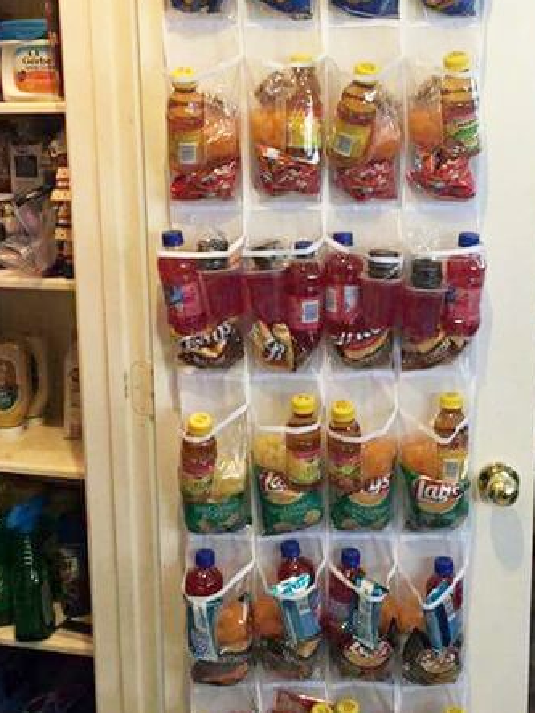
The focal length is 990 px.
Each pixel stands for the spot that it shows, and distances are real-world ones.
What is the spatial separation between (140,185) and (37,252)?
354 mm

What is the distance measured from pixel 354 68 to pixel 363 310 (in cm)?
34

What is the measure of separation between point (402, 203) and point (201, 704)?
862 mm

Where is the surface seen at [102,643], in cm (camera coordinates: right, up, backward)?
(-28, -48, -171)

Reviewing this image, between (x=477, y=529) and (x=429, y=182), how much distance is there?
0.55 metres

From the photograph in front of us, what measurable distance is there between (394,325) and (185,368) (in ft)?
1.05

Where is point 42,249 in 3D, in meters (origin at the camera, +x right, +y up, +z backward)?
(-0.39, 0.19, -1.74)

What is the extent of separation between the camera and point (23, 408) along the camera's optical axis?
191cm

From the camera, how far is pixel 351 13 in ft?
4.40

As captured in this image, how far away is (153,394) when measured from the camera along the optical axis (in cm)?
155

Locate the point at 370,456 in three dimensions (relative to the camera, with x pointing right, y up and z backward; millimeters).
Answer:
(152, -148, -1458)

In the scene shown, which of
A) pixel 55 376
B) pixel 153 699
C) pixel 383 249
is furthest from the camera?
pixel 55 376

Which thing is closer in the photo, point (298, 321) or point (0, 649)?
point (298, 321)

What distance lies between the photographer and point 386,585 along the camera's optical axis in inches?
60.3

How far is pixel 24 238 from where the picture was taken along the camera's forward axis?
5.83 feet

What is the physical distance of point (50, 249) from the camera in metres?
1.73

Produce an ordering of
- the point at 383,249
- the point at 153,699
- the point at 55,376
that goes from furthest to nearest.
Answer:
the point at 55,376 → the point at 153,699 → the point at 383,249

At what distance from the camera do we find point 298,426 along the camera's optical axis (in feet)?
4.78

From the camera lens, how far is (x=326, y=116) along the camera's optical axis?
4.52 feet

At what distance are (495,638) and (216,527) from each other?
1.60 feet

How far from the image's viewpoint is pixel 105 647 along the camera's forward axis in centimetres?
171

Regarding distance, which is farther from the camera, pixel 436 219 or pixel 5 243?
pixel 5 243
